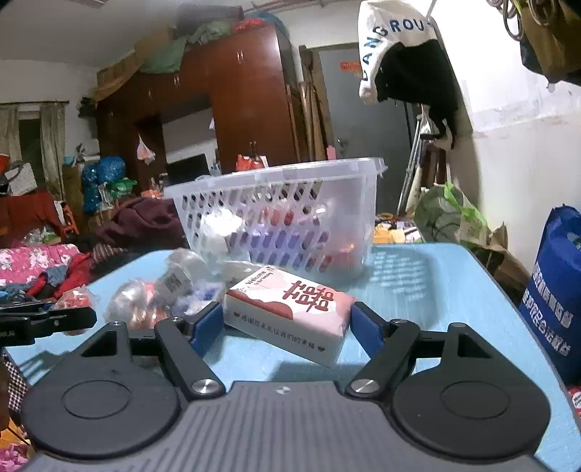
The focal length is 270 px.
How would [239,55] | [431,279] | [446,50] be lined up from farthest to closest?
1. [239,55]
2. [446,50]
3. [431,279]

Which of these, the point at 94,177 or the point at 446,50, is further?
the point at 94,177

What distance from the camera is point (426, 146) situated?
1.467m

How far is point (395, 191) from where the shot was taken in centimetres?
246.1

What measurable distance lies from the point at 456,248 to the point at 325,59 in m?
2.651

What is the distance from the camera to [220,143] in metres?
2.463

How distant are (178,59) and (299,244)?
3.042 metres

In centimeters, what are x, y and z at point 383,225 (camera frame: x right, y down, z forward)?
(54.9, -11.6, 151.4)

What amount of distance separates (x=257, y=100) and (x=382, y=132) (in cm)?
122.0

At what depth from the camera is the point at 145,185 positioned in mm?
2924

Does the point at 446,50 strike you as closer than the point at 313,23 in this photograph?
Yes

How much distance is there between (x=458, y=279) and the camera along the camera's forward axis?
10.00 inches

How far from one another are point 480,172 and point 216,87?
240.2 centimetres

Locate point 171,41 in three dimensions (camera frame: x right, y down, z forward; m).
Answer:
(-1.337, -2.307, 2.213)

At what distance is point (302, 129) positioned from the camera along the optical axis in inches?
96.20

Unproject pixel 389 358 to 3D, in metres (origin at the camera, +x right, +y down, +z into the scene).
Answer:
(0.029, 0.033, 0.070)

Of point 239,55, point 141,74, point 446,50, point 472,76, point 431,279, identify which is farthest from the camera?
point 141,74

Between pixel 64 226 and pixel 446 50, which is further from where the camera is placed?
pixel 64 226

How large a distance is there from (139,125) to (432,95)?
3153 millimetres

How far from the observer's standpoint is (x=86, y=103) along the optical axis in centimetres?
271.5

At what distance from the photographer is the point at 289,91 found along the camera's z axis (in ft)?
7.194

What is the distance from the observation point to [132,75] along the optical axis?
2.424 m

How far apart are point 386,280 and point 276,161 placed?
2254mm
